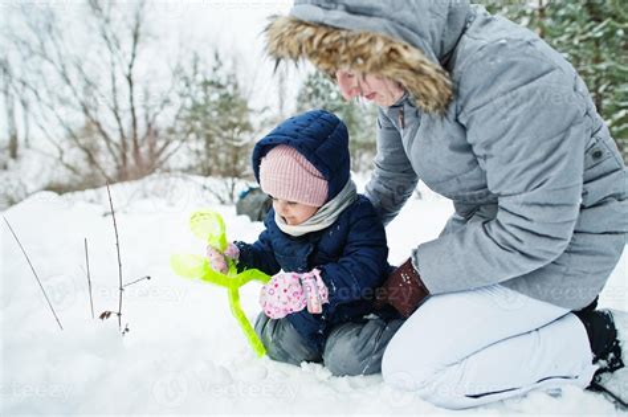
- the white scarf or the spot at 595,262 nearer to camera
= spot at 595,262
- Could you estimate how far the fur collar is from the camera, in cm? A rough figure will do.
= 106
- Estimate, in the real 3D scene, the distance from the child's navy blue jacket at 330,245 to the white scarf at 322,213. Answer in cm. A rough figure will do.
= 7
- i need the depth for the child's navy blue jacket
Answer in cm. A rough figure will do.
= 140
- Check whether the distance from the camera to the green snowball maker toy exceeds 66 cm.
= Yep.
